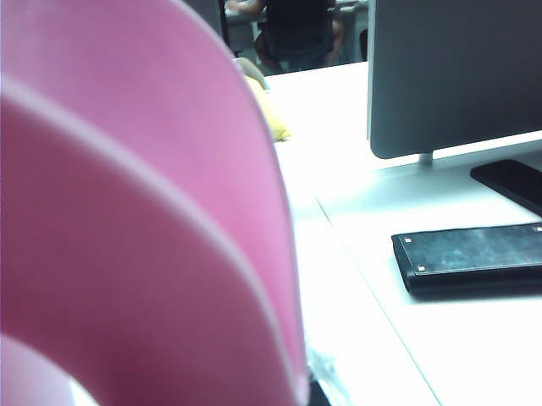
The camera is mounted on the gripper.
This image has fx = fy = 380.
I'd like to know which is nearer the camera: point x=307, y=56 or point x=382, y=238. point x=382, y=238
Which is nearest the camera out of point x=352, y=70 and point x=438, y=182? point x=438, y=182
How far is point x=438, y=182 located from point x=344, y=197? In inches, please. 5.6 inches
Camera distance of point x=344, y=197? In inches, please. 22.2 inches
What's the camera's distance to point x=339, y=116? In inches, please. 33.8 inches
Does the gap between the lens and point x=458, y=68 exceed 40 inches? no
